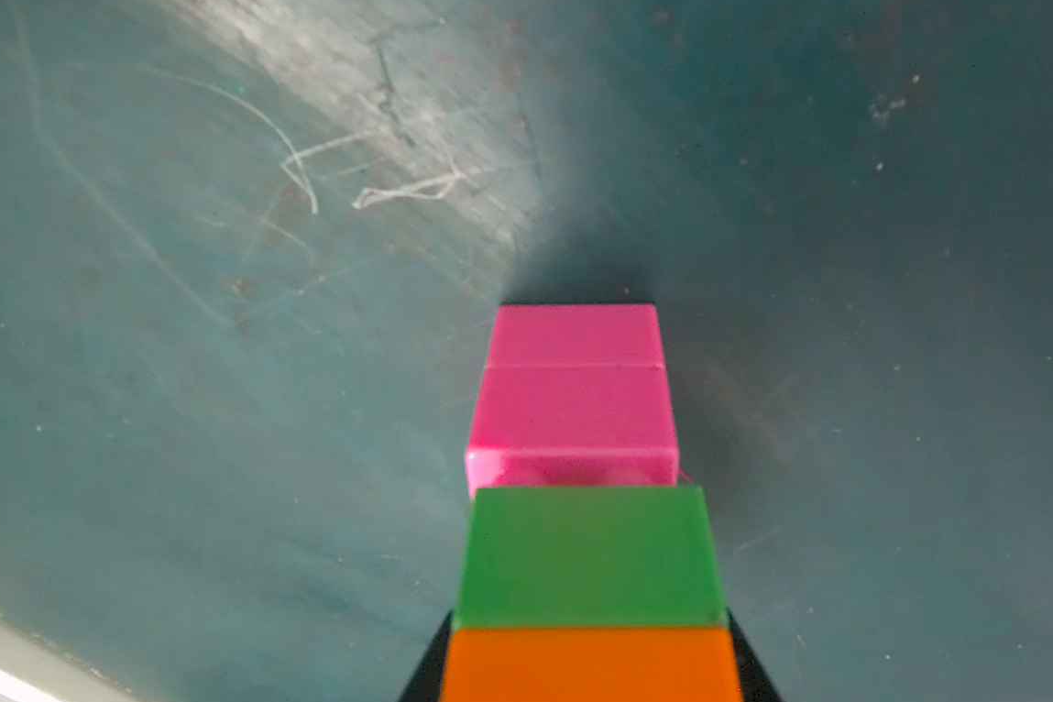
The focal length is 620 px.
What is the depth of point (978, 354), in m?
0.13
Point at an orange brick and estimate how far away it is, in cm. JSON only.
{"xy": [594, 694], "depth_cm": 6.8}
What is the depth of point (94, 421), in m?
0.14
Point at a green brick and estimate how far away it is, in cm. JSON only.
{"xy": [585, 557], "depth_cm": 8.0}
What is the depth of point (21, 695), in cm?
18.9
